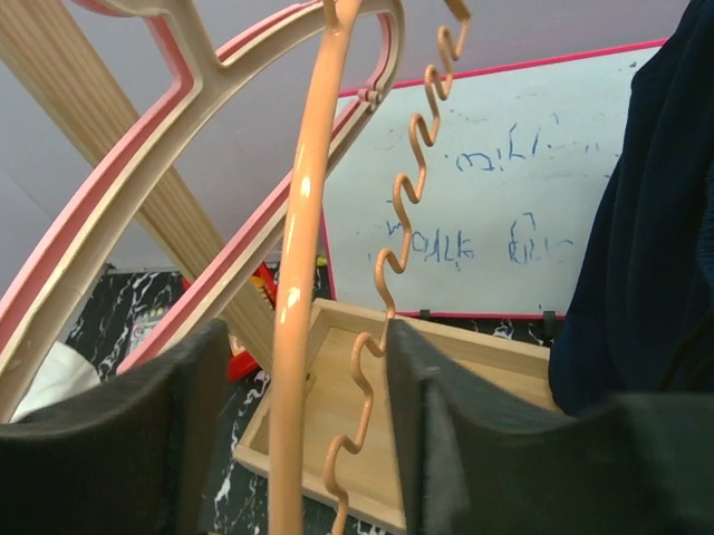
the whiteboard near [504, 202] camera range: 0.581 metres
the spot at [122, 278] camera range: 0.879 metres
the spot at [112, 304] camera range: 0.838 metres
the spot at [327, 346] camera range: 0.677 metres
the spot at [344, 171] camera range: 0.629 metres
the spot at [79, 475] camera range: 0.065 metres
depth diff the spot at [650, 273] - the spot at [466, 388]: 0.250 metres
